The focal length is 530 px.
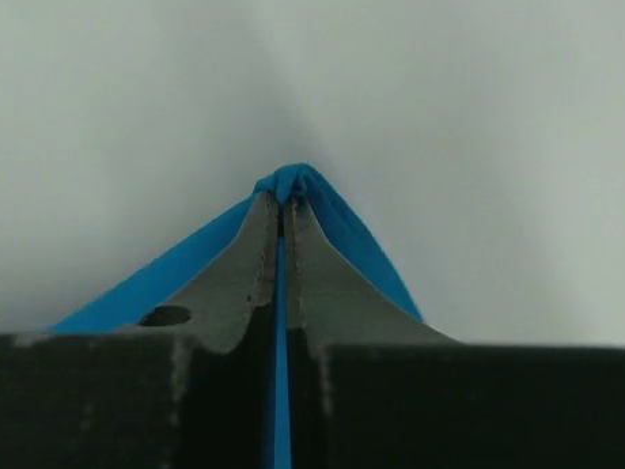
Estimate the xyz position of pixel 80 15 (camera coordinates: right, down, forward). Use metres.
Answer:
(-0.188, -0.177, 0.413)

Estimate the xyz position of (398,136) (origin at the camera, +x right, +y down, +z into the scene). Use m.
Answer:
(0.056, -0.064, 0.347)

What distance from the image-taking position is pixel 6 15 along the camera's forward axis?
0.426 m

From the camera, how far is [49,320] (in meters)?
0.368

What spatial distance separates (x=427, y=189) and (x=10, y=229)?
306mm

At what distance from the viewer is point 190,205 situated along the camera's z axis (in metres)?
0.364

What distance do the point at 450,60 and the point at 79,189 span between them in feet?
0.909

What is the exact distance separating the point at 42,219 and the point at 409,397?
15.96 inches

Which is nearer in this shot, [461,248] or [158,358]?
[158,358]

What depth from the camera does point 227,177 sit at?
1.191 feet

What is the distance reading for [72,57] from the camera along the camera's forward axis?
40.6 cm

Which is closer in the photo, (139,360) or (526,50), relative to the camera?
(139,360)

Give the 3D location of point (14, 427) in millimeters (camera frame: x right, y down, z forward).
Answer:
(-20, 13, 34)

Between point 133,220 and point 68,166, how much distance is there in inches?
2.86

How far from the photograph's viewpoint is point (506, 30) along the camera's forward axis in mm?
348

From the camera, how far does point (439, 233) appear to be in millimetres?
332

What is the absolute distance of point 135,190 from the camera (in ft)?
1.227

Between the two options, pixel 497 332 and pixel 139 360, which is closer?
pixel 139 360

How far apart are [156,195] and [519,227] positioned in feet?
0.786

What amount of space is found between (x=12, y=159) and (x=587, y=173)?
0.406 m

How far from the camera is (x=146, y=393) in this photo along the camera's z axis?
3.5 cm
